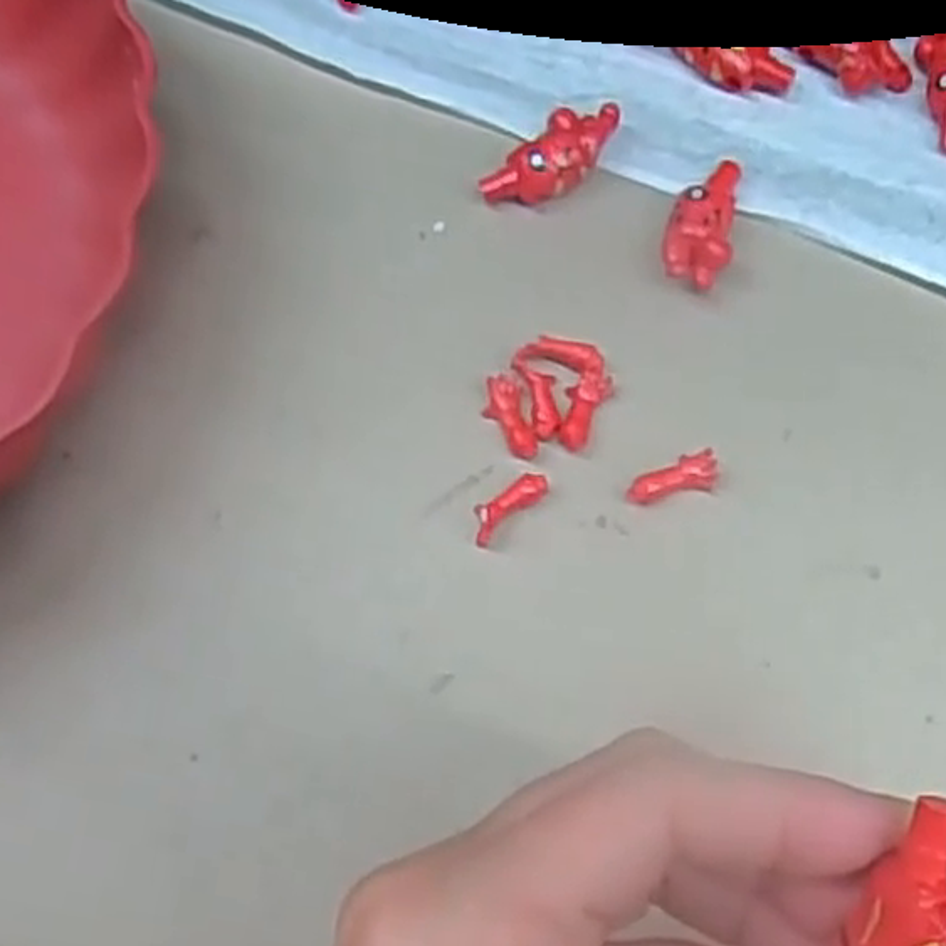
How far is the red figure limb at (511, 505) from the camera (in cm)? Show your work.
Opposite edges: (475, 541), (547, 477)
Physical span: about 2.4 cm
Span in the image = sqrt((547 - 475)^2 + (541 - 477)^2) = 96 px
Focal length: about 1250 px
Depth = focal length * physical span / span in the image = 1250 * 2.4 / 96 = 31.2 cm
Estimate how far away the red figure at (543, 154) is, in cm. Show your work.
Opposite edges: (508, 202), (614, 103)
Physical span: about 4.1 cm
Span in the image = sqrt((614 - 508)^2 + (202 - 103)^2) = 145 px
Depth = focal length * physical span / span in the image = 1250 * 4.1 / 145 = 35.3 cm
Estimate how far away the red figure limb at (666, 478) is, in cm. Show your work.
Opposite edges: (626, 489), (719, 468)
Physical span: about 2.4 cm
Span in the image = sqrt((719 - 626)^2 + (489 - 468)^2) = 95 px
Depth = focal length * physical span / span in the image = 1250 * 2.4 / 95 = 31.6 cm
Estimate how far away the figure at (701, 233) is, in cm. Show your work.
Opposite edges: (722, 160), (707, 291)
Physical span: about 3.6 cm
Span in the image = sqrt((722 - 707)^2 + (291 - 160)^2) = 132 px
Depth = focal length * physical span / span in the image = 1250 * 3.6 / 132 = 34.1 cm
